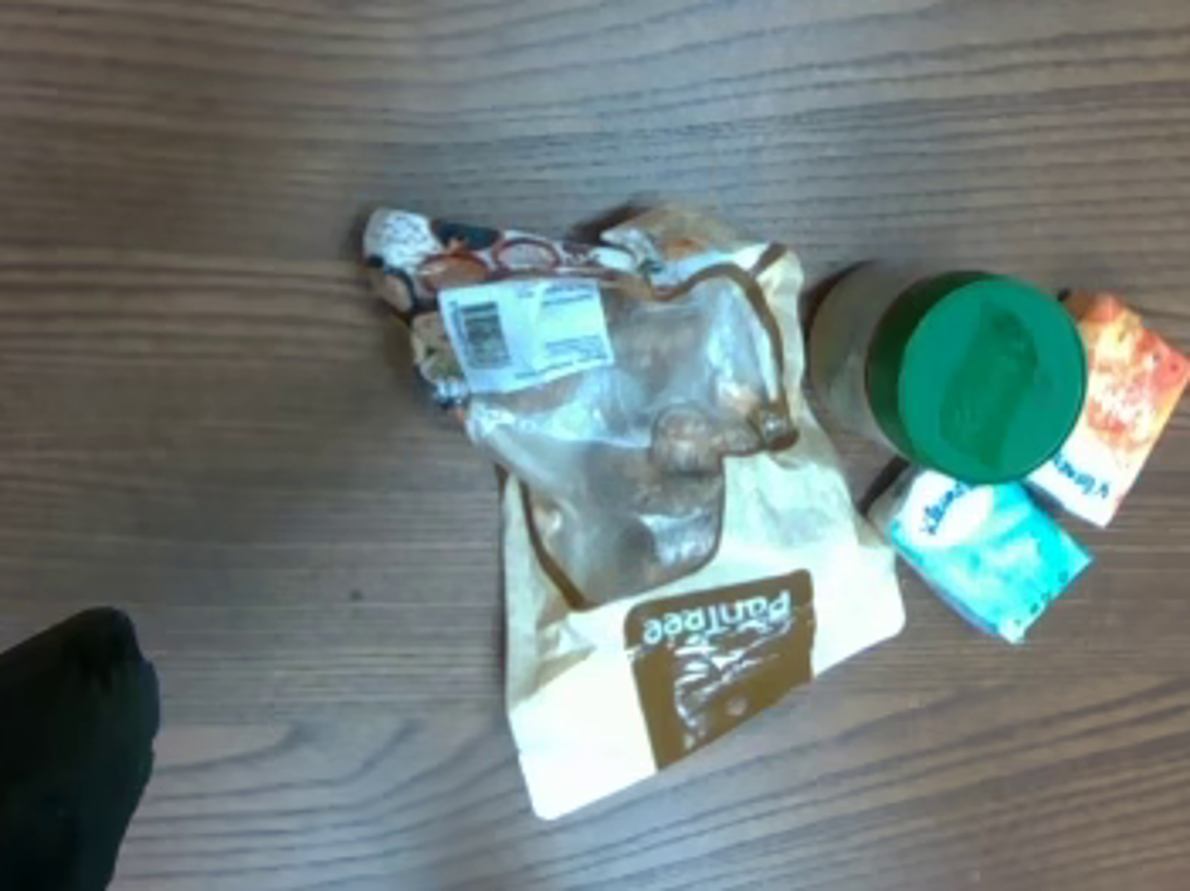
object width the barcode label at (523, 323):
4.7 centimeters.
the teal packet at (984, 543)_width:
4.9 centimeters.
